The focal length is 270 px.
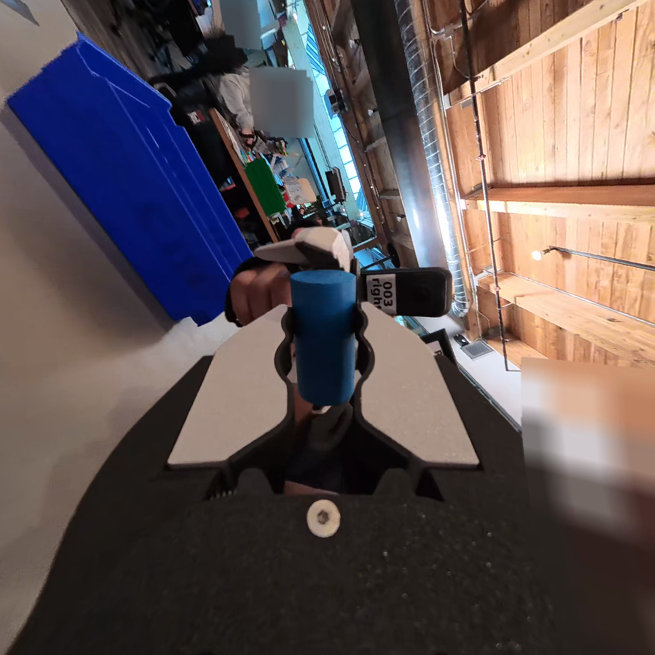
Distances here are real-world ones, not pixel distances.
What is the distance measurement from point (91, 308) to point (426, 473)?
32.6cm

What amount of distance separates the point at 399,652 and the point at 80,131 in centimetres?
43.1

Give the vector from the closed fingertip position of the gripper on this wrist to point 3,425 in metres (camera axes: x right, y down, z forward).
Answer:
(-0.199, 0.070, 0.027)

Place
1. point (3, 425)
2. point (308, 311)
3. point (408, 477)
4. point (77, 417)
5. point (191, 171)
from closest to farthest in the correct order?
point (408, 477), point (308, 311), point (3, 425), point (77, 417), point (191, 171)

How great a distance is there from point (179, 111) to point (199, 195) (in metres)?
1.812

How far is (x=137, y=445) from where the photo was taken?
0.214ft

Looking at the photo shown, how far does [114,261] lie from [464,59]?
14.750 ft

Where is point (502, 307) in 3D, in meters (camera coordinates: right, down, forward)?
(2.756, -0.320, 4.332)

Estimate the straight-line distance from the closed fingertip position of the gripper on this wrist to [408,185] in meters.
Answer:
4.506

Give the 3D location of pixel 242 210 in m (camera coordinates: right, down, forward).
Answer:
(-0.798, -1.098, 2.575)

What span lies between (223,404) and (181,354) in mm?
337

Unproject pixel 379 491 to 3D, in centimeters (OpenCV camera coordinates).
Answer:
(1.1, 3.3, 5.6)

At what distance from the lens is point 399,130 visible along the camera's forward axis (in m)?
3.613

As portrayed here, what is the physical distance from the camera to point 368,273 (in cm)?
27.0

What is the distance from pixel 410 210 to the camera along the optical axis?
165.14 inches

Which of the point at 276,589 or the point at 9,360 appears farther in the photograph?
the point at 9,360

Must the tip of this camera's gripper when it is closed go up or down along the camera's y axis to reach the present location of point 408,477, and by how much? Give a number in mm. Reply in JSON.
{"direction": "down", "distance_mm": 42}

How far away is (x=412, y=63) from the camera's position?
297.3 centimetres

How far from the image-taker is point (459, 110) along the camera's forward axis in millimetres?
3491

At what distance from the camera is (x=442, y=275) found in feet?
0.769

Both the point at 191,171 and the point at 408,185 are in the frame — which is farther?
the point at 408,185

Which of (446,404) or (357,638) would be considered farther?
(446,404)

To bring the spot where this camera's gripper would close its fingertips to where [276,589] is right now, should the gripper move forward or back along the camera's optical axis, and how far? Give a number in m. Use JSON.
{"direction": "back", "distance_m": 0.102}

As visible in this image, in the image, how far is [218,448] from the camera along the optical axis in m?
0.064

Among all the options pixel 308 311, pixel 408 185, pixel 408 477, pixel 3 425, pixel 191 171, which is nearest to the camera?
pixel 408 477

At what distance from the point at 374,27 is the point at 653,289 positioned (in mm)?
3928

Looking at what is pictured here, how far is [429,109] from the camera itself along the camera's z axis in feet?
10.238
